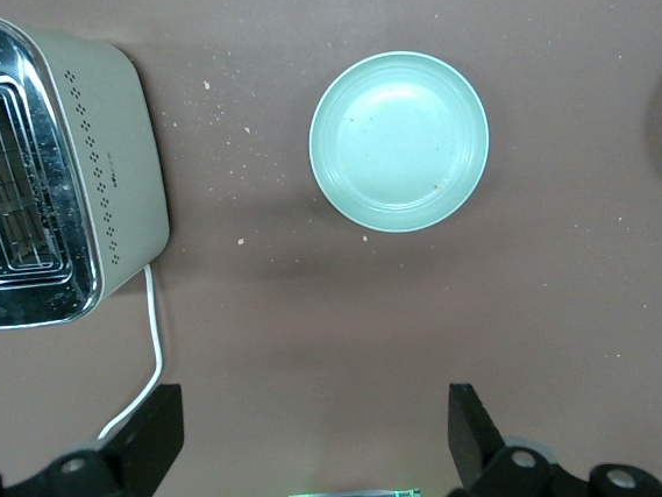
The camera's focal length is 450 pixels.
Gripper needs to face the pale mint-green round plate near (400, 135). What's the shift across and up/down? Right: 7.2cm, up: 13.0cm
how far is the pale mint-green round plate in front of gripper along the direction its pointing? 36.3cm
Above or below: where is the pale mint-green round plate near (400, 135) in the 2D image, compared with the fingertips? Above
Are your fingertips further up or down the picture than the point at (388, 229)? Down
